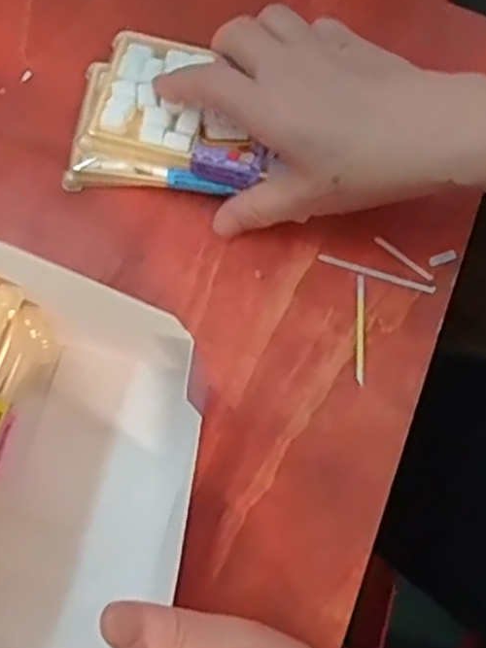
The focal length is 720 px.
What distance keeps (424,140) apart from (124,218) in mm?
170

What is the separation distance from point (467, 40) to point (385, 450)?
0.250 meters

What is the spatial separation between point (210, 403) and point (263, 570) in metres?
0.086

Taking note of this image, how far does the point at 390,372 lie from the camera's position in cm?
38.8

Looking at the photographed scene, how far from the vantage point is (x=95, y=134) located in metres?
0.386

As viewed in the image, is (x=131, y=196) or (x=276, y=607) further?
(x=131, y=196)

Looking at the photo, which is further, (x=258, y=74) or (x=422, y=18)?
(x=422, y=18)

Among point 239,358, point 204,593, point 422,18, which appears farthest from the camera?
point 422,18

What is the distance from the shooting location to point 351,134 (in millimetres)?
327

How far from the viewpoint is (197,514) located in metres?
0.364

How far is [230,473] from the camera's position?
37.1 centimetres

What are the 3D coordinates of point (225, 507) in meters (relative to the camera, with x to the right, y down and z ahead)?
(-0.009, 0.092, 0.367)

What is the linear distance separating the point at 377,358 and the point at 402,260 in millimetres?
56

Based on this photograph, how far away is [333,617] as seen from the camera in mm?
357

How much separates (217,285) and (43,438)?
12.2cm

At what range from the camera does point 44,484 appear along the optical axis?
36.5 cm

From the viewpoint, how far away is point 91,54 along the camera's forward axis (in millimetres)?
419

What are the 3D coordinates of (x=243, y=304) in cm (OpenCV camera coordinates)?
(0.0, -1.1, 39.5)

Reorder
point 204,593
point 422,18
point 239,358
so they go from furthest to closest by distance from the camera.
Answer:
point 422,18
point 239,358
point 204,593

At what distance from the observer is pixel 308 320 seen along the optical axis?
392 mm

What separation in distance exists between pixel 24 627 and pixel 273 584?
4.72 inches

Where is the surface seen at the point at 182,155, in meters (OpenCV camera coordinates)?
(-0.032, -0.089, 0.381)

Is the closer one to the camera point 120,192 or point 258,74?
point 258,74
